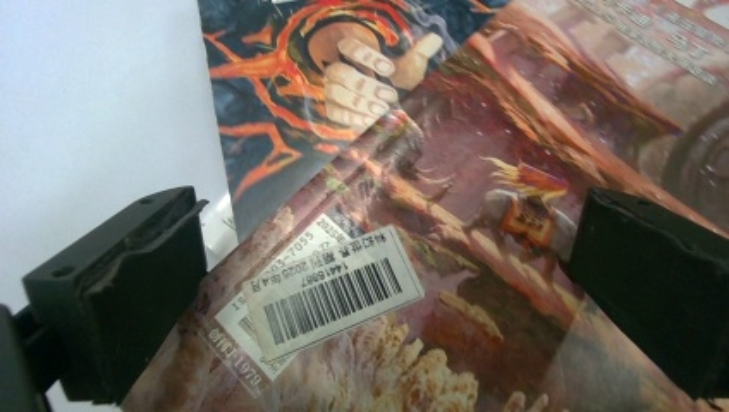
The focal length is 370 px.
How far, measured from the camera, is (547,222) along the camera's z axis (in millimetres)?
92

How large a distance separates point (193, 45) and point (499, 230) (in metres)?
0.143

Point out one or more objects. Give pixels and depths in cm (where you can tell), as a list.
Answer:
- red cover (480, 172): 9.5 cm
- barcode sticker (332, 290)

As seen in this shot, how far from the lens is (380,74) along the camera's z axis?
4.60 inches

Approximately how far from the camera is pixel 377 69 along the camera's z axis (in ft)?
0.398

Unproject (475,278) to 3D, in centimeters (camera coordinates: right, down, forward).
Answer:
(2.6, 1.7, 8.6)

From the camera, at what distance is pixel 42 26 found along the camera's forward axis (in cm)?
15.5

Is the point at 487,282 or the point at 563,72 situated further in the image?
the point at 563,72

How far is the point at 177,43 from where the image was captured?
0.156m

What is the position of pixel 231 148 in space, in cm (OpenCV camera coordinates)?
(-3.7, -1.6, 10.4)

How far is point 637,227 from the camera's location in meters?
0.072

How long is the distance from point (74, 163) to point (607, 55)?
0.182 m

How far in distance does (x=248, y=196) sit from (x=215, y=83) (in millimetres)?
49

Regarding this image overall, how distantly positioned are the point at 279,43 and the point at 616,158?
0.108m

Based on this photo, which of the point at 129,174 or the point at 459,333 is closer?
the point at 459,333

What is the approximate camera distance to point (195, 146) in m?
0.138

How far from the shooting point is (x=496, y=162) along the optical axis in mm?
96

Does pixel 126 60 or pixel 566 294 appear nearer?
pixel 566 294
